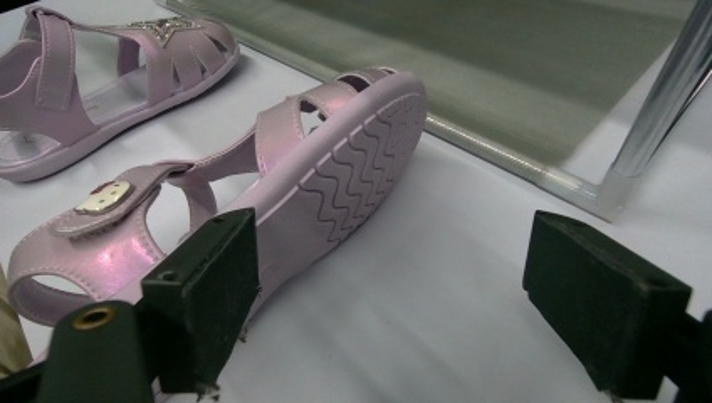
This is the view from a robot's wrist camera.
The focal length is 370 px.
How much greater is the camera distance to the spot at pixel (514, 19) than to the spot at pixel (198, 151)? 5.0 centimetres.
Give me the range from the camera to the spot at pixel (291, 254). 13.9 centimetres.
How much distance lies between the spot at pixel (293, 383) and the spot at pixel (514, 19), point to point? 29.5 centimetres.
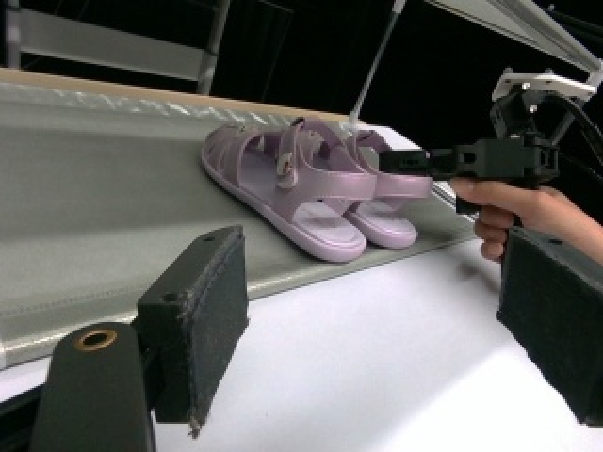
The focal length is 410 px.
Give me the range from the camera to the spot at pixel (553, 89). 31.4 centimetres.
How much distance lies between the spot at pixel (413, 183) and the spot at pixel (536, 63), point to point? 110.9 centimetres.
